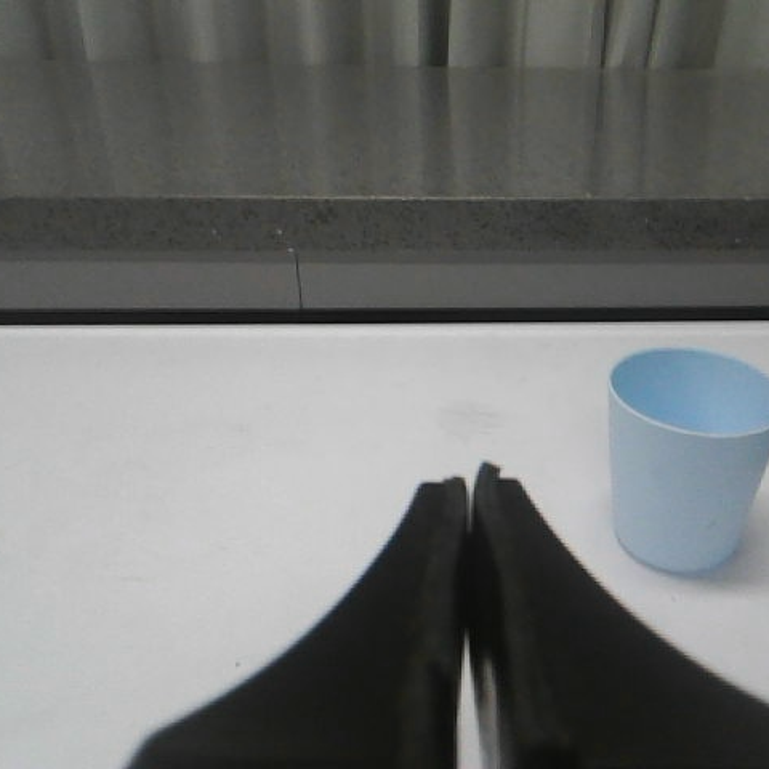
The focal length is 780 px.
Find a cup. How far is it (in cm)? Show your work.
Position in the image: (696, 415)
Endpoints: (697, 350), (697, 571)
Span in the image = 571 - 350 = 221 px
True span ~ 10.4 cm
Depth = focal length * true span / span in the image = 780 * 10.4 / 221 = 36.7 cm
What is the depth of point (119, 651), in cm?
31.7
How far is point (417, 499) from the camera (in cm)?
11.6
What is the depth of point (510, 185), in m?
0.572
